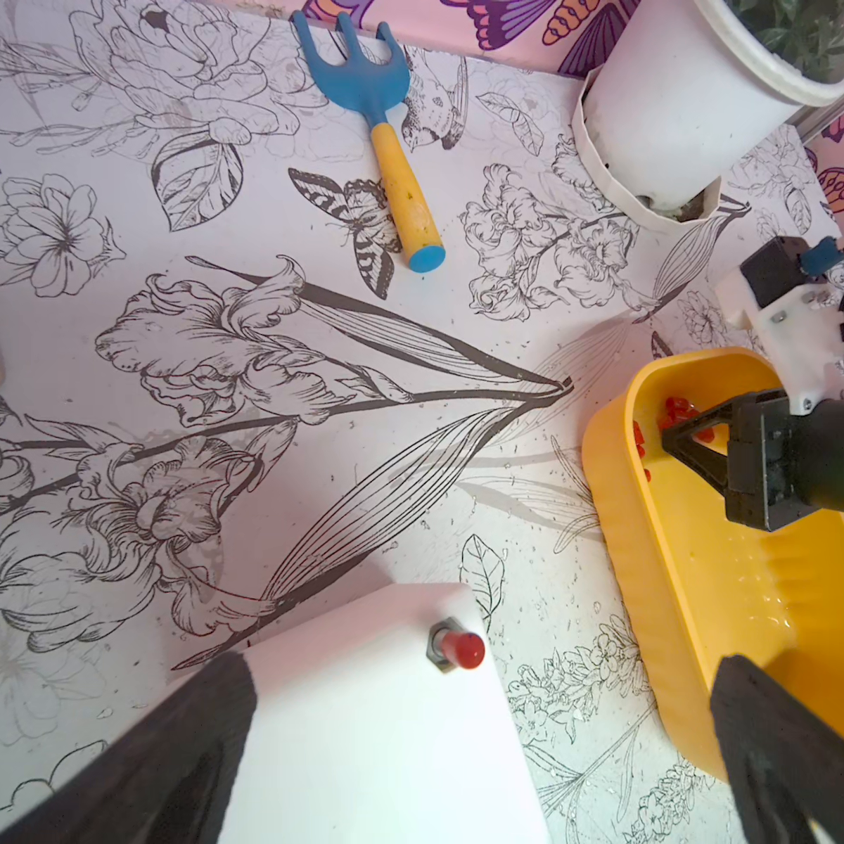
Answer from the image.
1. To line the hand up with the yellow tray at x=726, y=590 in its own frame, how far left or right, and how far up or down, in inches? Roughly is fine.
It's 7 inches right and 7 inches down.
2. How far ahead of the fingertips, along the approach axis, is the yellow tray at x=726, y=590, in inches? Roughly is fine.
Estimated 8 inches.
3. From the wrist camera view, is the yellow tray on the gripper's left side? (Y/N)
N
